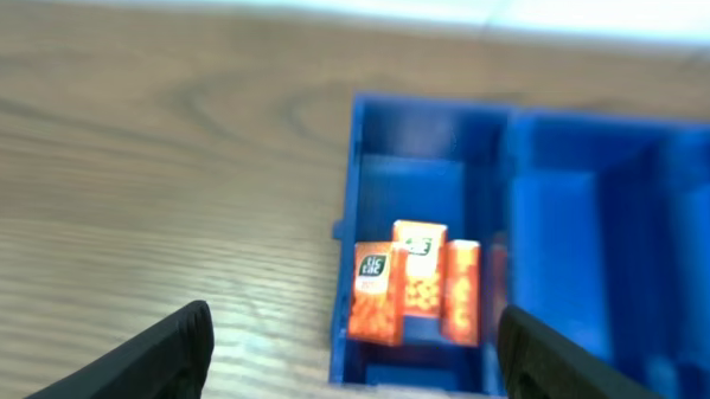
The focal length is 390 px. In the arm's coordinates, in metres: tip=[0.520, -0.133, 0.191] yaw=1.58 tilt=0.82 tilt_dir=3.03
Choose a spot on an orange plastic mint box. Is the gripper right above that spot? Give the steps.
Orange plastic mint box: pixel (462, 268)
Spot straight below the gripper: (334, 326)
Error right in the picture ≈ 0.085 m
Error up in the picture ≈ 0.039 m
Picture right, in the arm's axes = (cos(yaw), sin(yaw)) = (cos(1.58), sin(1.58)) = (-0.009, 1.000)
Picture up, in the arm's axes = (-sin(yaw), cos(yaw)) = (-1.000, -0.009)
Move = error right × picture right + error up × picture up = 0.085 × (-0.009, 1.000) + 0.039 × (-1.000, -0.009) = (-0.040, 0.085) m
New position = tip + move = (0.520, -0.133) + (-0.040, 0.085) = (0.480, -0.048) m
Length of the move = √((-0.040)² + 0.085²) = 0.094 m
Lined up (within 0.02 m)? 0.094 ≥ 0.02, so no
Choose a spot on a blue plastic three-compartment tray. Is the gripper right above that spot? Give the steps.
Blue plastic three-compartment tray: pixel (601, 190)
Spot straight below the gripper: (334, 326)
Error right in the picture ≈ 0.198 m
Error up in the picture ≈ 0.102 m
Picture right, in the arm's axes = (cos(yaw), sin(yaw)) = (cos(1.58), sin(1.58)) = (-0.009, 1.000)
Picture up, in the arm's axes = (-sin(yaw), cos(yaw)) = (-1.000, -0.009)
Move = error right × picture right + error up × picture up = 0.198 × (-0.009, 1.000) + 0.102 × (-1.000, -0.009) = (-0.104, 0.197) m
New position = tip + move = (0.520, -0.133) + (-0.104, 0.197) = (0.416, 0.064) m
Length of the move = √((-0.104)² + 0.197²) = 0.223 m
Lined up (within 0.02 m)? 0.223 ≥ 0.02, so no
